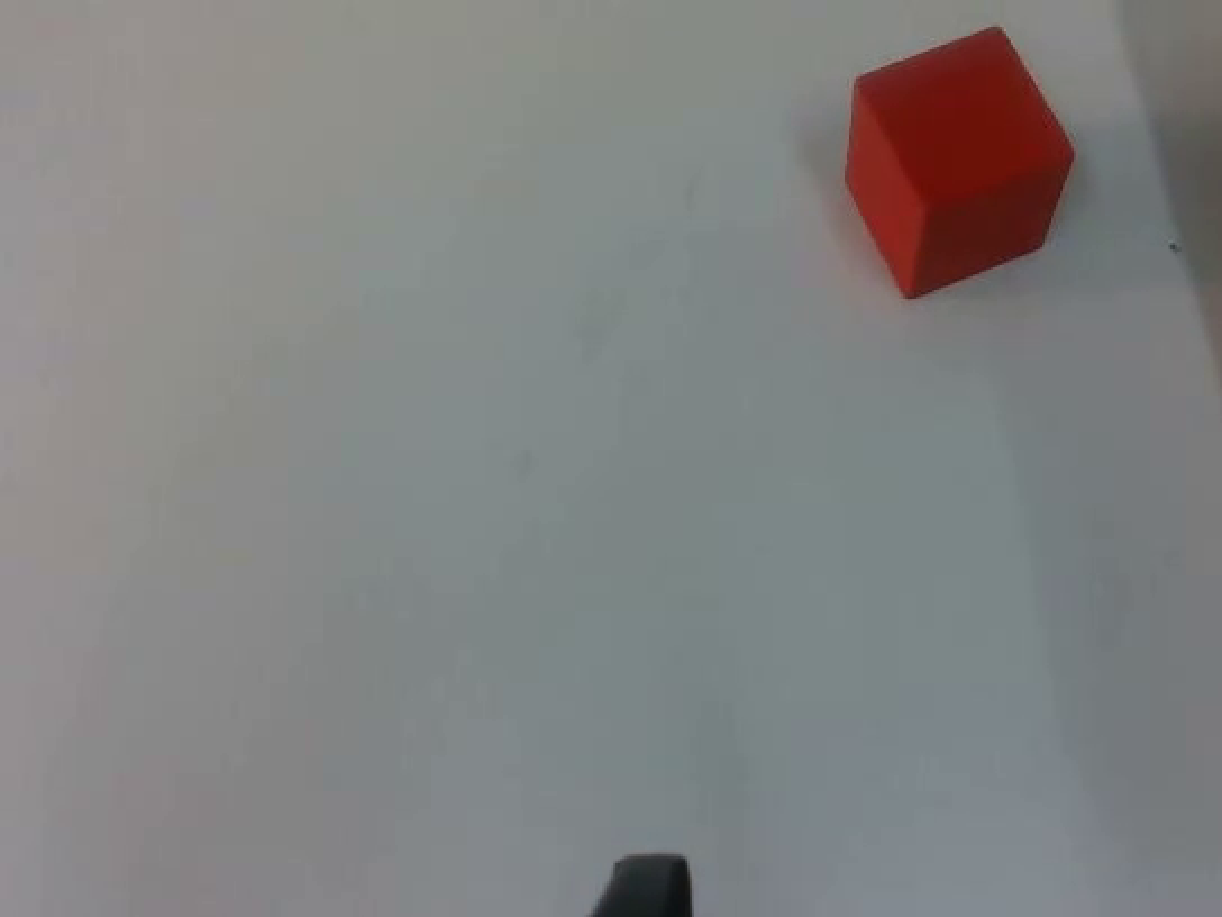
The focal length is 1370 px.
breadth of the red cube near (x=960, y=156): 64 millimeters
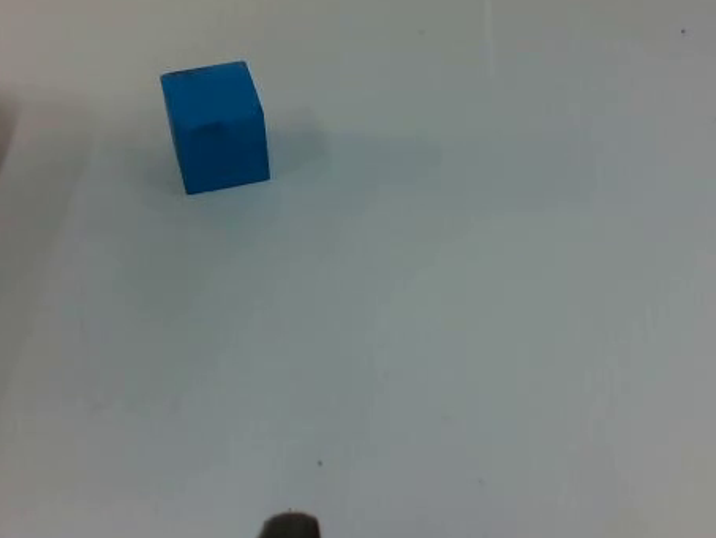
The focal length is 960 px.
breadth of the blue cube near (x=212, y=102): 50 millimeters
